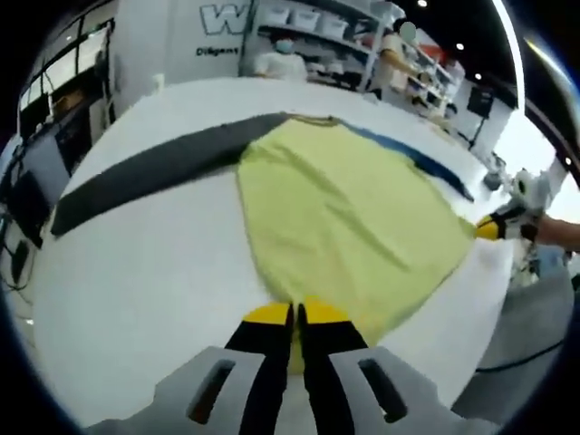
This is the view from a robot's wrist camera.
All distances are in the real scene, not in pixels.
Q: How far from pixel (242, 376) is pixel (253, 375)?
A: 4 millimetres
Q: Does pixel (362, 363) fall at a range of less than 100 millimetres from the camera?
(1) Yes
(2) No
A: 1
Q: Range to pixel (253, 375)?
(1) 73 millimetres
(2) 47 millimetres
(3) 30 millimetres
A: 2
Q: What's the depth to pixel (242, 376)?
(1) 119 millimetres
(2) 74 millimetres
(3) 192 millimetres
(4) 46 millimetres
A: 4
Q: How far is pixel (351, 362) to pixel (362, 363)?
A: 7 millimetres
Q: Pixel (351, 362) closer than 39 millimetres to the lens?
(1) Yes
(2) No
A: 2
